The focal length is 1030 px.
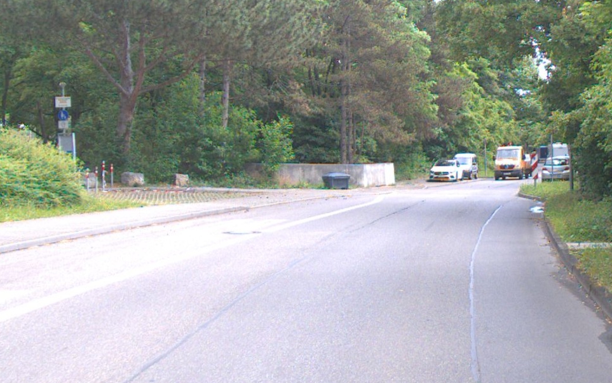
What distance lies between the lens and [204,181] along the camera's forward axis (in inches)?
1722

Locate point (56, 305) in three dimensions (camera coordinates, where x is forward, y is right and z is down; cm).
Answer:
(1046, -245, 107)

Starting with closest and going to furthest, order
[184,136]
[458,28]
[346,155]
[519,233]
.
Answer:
1. [519,233]
2. [458,28]
3. [184,136]
4. [346,155]

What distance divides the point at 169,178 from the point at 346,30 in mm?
16730

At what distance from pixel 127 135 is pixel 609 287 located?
33505mm

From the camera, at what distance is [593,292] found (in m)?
11.2

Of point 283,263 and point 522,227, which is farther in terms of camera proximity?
point 522,227

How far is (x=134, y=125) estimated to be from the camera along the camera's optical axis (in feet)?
139

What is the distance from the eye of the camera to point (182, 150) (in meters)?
43.6

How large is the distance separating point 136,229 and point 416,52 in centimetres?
4118

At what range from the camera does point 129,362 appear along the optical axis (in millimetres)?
7691

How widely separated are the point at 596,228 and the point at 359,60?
39.8m

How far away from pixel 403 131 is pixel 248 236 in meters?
35.4

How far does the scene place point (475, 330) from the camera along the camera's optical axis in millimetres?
8933

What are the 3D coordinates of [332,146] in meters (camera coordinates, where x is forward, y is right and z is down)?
(57.99, 1.51, -2.45)

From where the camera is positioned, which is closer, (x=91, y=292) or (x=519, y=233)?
(x=91, y=292)

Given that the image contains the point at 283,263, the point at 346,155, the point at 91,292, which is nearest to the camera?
the point at 91,292

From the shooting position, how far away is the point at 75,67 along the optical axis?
4766 cm

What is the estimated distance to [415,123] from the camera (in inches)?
2552

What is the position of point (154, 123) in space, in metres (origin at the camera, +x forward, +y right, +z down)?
(49.80, -7.19, -3.11)

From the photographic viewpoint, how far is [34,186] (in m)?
25.1

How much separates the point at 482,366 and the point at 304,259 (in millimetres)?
7736
